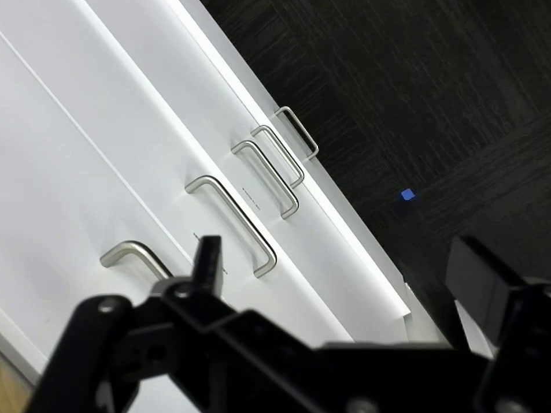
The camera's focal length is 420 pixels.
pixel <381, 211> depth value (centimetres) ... 101.2
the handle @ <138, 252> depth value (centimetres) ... 24.0
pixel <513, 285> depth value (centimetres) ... 12.8
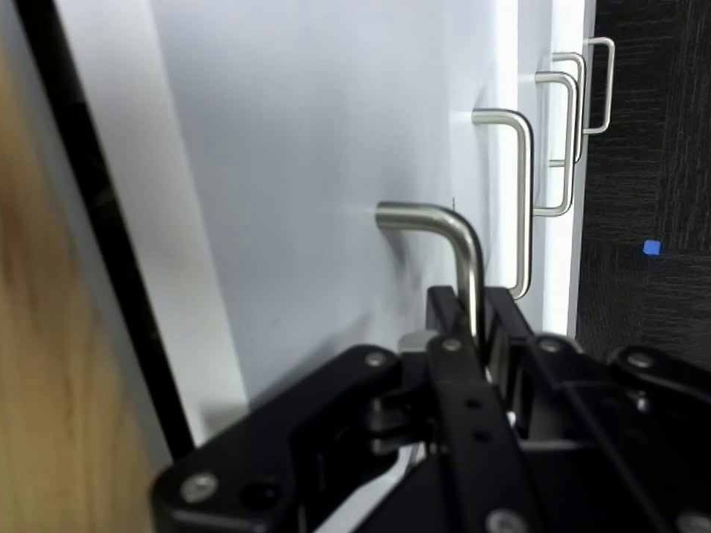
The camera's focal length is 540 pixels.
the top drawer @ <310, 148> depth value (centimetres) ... 13.4
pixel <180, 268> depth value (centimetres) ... 10.1
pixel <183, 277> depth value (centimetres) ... 10.2
